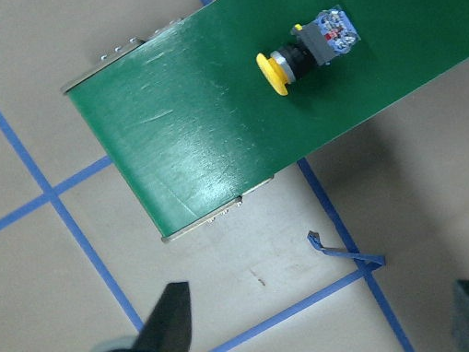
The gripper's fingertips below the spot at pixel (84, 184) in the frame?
Yes.

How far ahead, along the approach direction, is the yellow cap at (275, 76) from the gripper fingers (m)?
Close to 0.180 metres.

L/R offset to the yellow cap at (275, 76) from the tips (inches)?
Should be 0.9 inches left.

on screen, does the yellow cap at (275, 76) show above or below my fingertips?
The yellow cap at (275, 76) appears above the fingertips in the photo.

